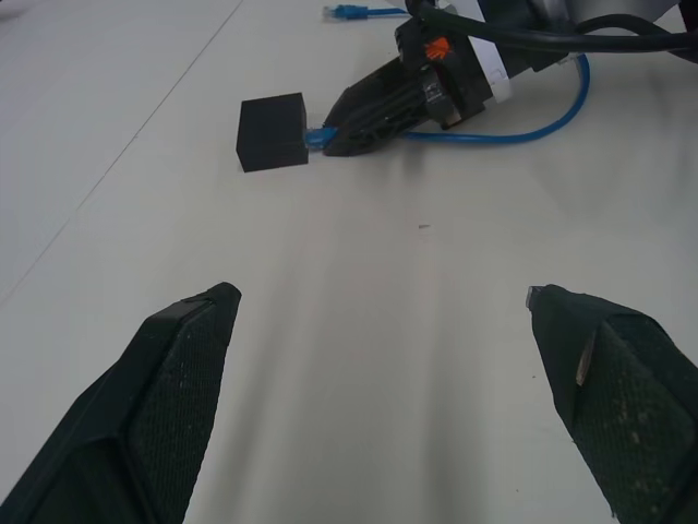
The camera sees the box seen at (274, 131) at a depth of 28.0 centimeters.
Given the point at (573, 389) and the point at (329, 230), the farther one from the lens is the point at (329, 230).
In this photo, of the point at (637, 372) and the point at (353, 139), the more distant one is the point at (353, 139).
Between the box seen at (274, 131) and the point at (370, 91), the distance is 6.7 centimeters.
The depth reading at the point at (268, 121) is 28.6 centimeters.
